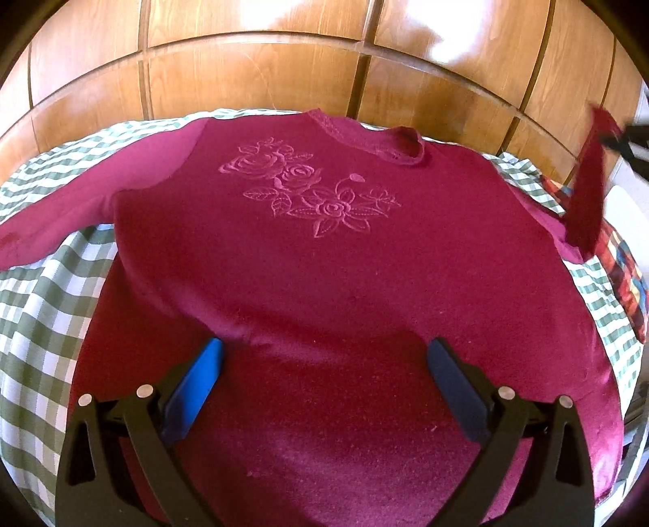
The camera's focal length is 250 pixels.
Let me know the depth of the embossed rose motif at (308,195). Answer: Roughly 7 in from the viewpoint.
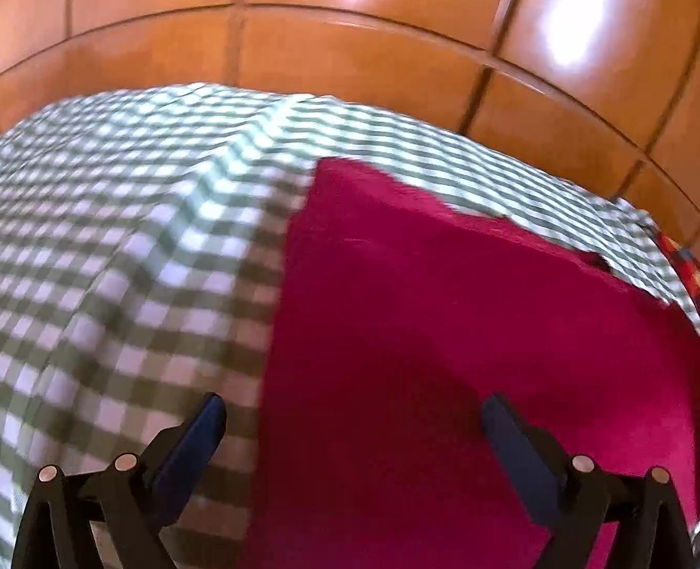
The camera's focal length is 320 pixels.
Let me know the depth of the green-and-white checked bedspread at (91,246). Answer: Roughly 7 in from the viewpoint.
